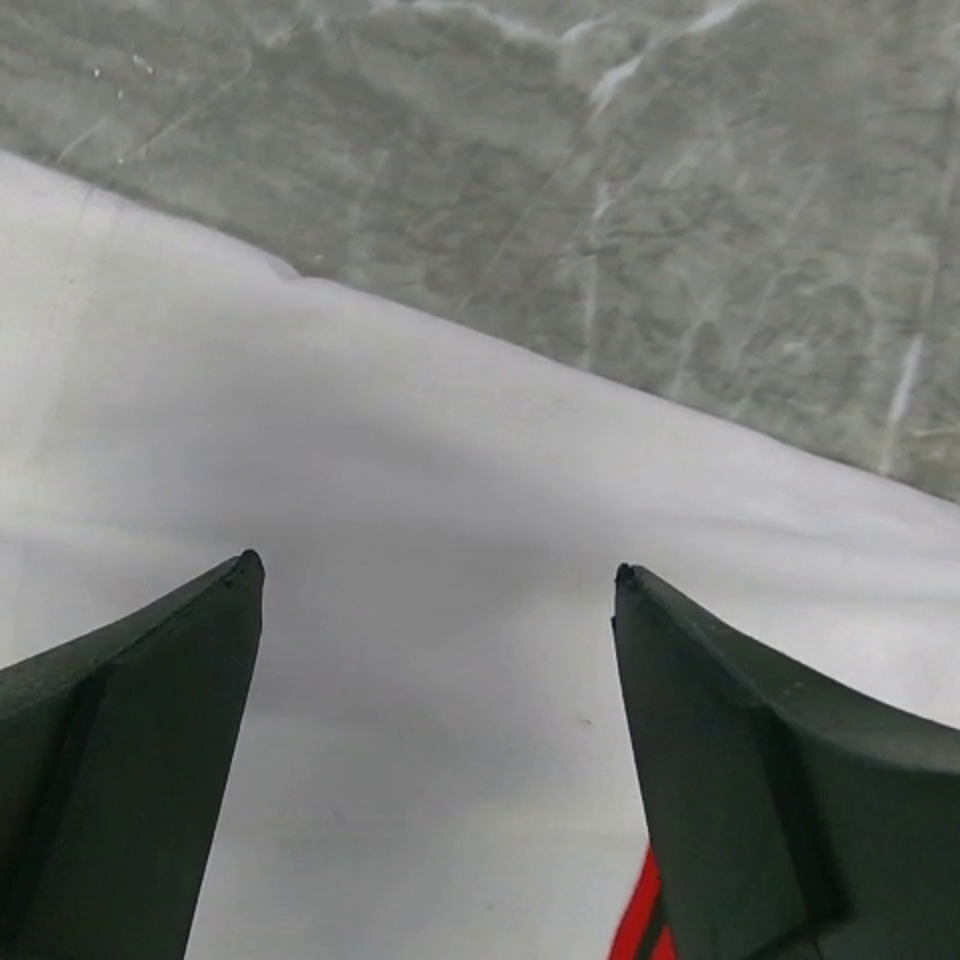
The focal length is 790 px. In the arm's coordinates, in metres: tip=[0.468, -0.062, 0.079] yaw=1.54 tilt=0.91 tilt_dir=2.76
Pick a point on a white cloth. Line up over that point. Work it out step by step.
White cloth: at (147, 405)
Going straight down, the gripper lands at: (357, 543)
Error right in the picture ≈ -0.049 m
Error up in the picture ≈ 0.035 m
Picture right, in the arm's axes = (cos(yaw), sin(yaw)) = (cos(1.54), sin(1.54)) = (0.031, 1.000)
Picture up, in the arm's axes = (-sin(yaw), cos(yaw)) = (-1.000, 0.031)
Move = error right · picture right + error up · picture up = -0.049 · (0.031, 1.000) + 0.035 · (-1.000, 0.031) = (-0.037, -0.048) m
Goal = tip + move = (0.468, -0.062) + (-0.037, -0.048) = (0.431, -0.110) m
Distance to move = √((-0.037)² + (-0.048)²) = 0.061 m
Already lined up (within 0.02 m)? 0.061 ≥ 0.02, so no
